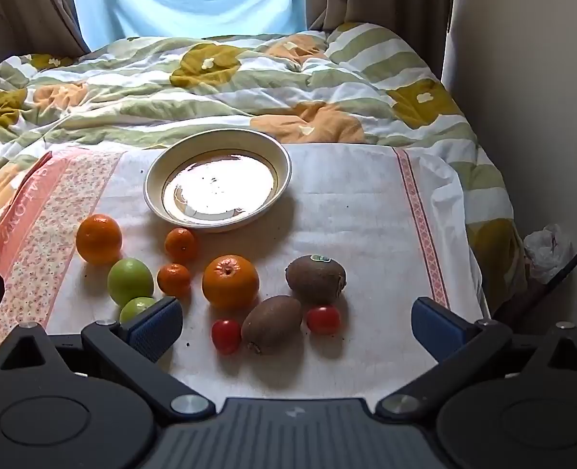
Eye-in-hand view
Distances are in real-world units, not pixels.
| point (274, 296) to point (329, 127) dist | 609 mm |
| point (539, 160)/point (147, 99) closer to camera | Point (539, 160) |
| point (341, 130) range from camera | 852 mm |
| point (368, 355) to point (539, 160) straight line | 841 mm |
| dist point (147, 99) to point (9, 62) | 842 mm |
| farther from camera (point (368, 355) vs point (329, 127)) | Point (329, 127) |
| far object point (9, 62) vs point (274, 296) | Point (9, 62) |
